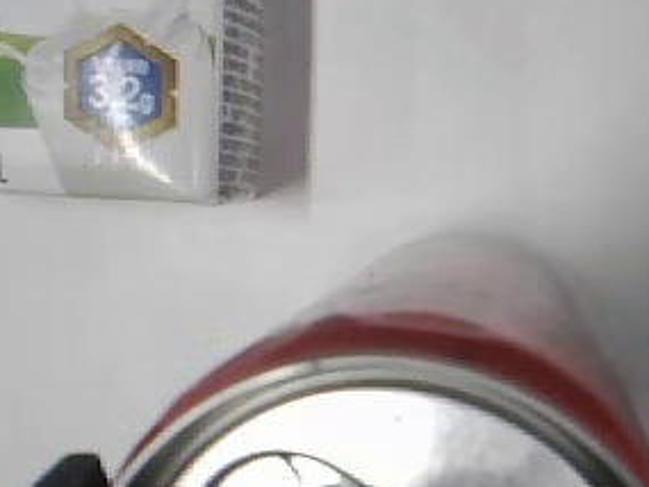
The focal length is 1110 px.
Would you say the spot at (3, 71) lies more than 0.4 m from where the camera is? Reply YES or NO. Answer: NO
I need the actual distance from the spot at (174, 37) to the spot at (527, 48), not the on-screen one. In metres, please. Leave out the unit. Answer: 0.079
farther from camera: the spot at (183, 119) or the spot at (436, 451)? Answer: spot at (183, 119)
